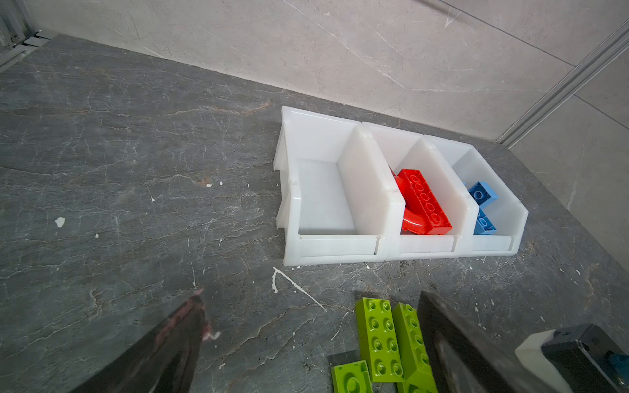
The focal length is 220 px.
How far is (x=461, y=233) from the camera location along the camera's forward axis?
284 mm

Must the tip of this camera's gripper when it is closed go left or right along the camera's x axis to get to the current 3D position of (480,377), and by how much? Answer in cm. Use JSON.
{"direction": "right", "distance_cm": 4.5}

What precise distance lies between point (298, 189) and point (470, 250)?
0.252 meters

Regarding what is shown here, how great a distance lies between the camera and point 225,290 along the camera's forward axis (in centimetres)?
21.1

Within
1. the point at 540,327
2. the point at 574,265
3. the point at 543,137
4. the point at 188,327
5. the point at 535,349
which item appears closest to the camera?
the point at 188,327

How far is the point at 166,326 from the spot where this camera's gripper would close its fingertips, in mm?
54

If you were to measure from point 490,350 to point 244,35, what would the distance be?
1.693ft

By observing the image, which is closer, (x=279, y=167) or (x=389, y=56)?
(x=279, y=167)

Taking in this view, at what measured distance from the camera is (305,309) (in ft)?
0.732

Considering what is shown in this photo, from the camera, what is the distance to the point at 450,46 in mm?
497

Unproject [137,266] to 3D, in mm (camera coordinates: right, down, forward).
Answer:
(-161, 68, 201)

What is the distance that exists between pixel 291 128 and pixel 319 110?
22.6 cm

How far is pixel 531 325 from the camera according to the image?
30.1 centimetres

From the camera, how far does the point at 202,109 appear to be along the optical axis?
35.6cm

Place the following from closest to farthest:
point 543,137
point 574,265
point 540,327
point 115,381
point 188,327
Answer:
point 115,381 → point 188,327 → point 540,327 → point 574,265 → point 543,137

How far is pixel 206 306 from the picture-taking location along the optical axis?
0.653ft

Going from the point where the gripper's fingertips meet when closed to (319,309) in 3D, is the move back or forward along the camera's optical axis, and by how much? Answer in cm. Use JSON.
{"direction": "forward", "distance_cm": 13.3}

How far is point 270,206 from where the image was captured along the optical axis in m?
0.283

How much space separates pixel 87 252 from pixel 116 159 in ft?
0.362

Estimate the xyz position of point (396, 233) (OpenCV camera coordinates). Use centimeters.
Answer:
(9.2, 4.9, 24.7)

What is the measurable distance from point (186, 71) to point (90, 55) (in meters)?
0.135

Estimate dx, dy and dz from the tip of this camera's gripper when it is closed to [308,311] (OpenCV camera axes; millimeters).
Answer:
(-5, 67, 128)

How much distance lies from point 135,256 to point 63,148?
0.518 feet

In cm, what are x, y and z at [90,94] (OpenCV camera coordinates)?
(-31.0, -11.8, 30.4)

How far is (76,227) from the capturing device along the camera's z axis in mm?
204

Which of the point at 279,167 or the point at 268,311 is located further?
the point at 279,167

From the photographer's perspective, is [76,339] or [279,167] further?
[279,167]
